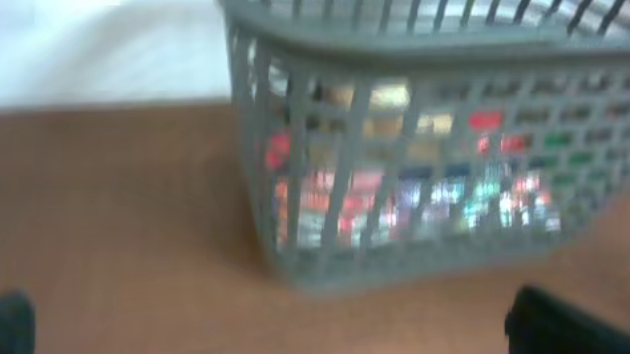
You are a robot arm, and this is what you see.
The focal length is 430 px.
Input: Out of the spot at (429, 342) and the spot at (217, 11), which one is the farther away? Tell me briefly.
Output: The spot at (217, 11) is farther.
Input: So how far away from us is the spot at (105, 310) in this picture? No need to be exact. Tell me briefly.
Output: Roughly 373 millimetres.
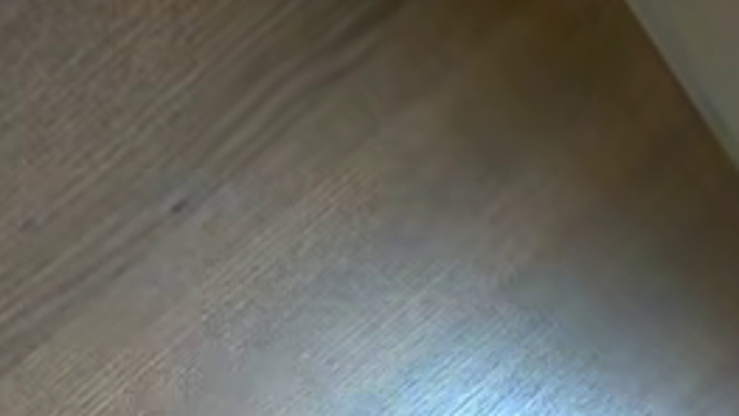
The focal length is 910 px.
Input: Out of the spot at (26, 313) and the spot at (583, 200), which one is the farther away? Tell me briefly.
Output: The spot at (583, 200) is farther.
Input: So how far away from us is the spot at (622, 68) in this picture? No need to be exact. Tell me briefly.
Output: Roughly 391 millimetres.
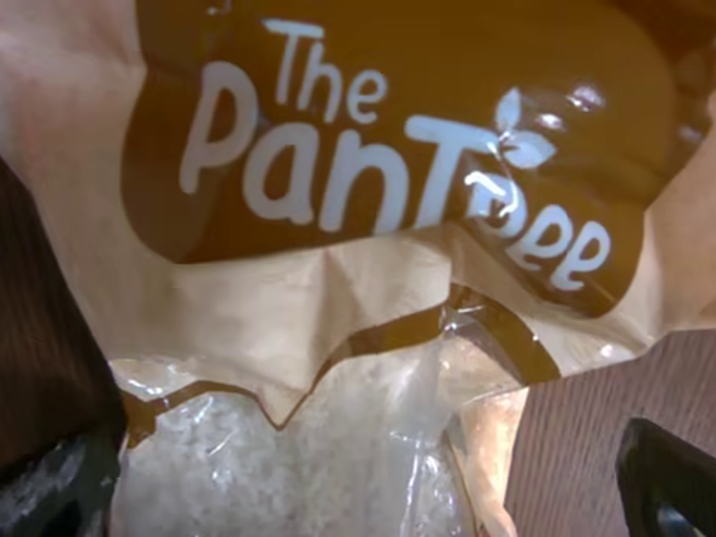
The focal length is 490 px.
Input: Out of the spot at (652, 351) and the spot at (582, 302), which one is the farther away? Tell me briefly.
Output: The spot at (652, 351) is farther.
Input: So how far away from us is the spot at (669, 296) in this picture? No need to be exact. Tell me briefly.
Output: Roughly 68 millimetres.
